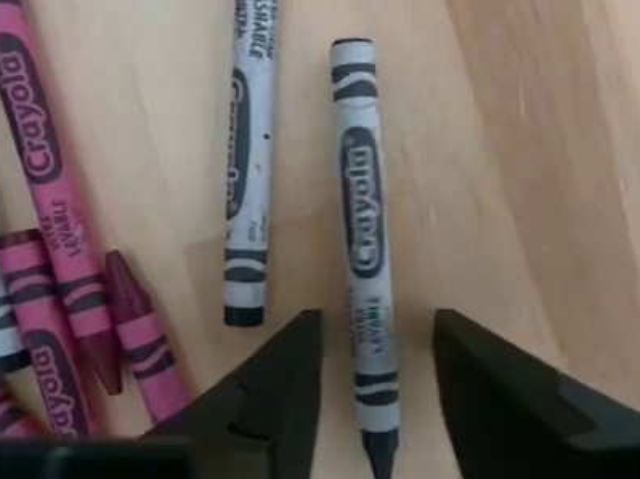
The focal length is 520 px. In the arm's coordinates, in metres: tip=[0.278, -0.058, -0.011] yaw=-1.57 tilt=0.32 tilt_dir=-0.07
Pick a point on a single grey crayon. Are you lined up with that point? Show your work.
Single grey crayon: at (363, 236)
Spot straight below the gripper: (382, 328)
Offset right in the picture ≈ -0.005 m
Offset up in the picture ≈ 0.019 m
Picture right, in the arm's axes = (cos(yaw), sin(yaw)) = (cos(-1.57), sin(-1.57)) = (0.001, -1.000)
Picture up, in the arm's axes = (-sin(yaw), cos(yaw)) = (1.000, 0.001)
Move = offset right × picture right + offset up × picture up = -0.005 × (0.001, -1.000) + 0.019 × (1.000, 0.001) = (0.019, 0.005) m
New position = tip + move = (0.278, -0.058) + (0.019, 0.005) = (0.297, -0.053) m
Length of the move = √(0.019² + 0.005²) = 0.01965 m
Lined up (within 0.02 m)? 0.01965 < 0.02, so yes
